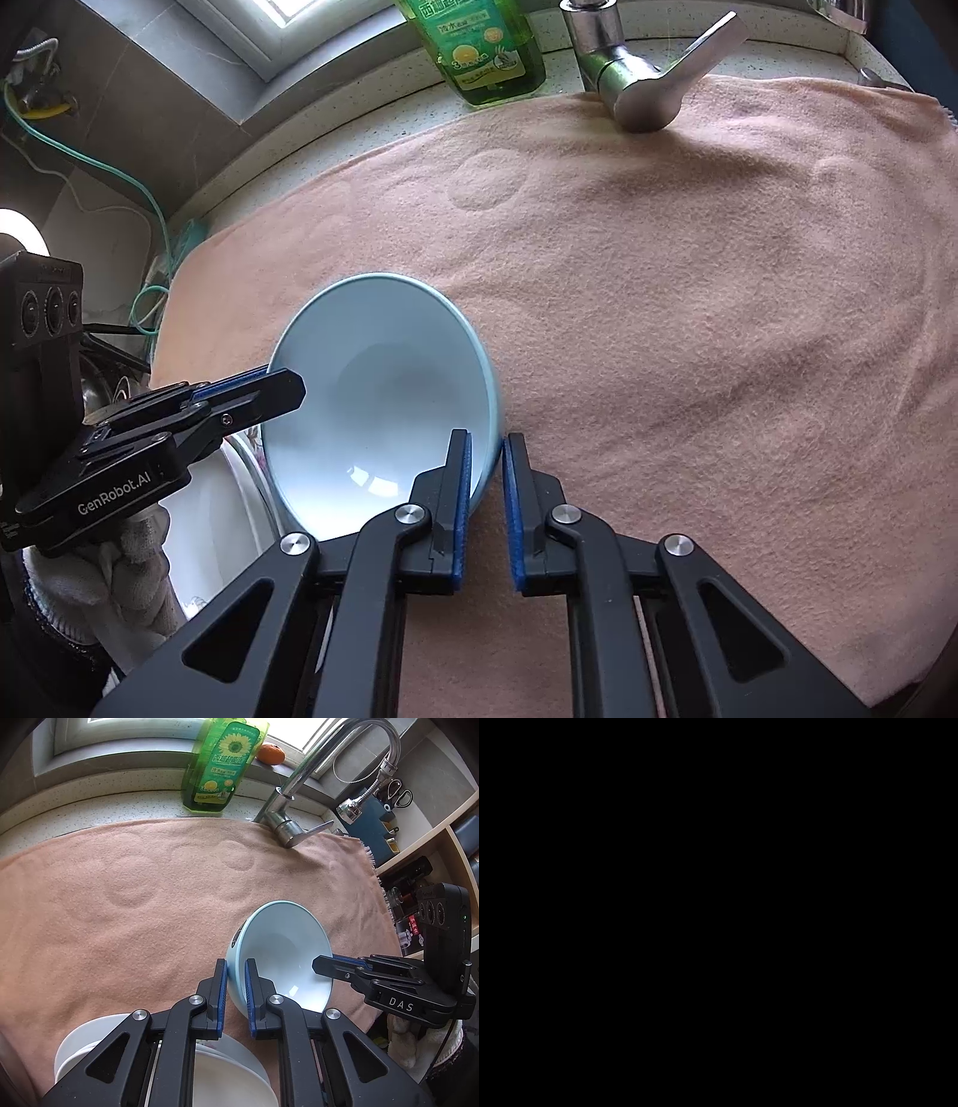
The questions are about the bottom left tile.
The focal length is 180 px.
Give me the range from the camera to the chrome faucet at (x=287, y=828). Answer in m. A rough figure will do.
0.25 metres
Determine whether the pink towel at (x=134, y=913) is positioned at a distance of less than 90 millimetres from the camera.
no
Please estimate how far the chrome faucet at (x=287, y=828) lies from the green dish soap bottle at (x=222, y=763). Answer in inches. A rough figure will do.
6 inches
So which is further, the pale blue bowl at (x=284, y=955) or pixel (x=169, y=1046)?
the pale blue bowl at (x=284, y=955)
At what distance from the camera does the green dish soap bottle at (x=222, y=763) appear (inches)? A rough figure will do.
8 inches
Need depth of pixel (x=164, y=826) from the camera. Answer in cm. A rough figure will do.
20 centimetres
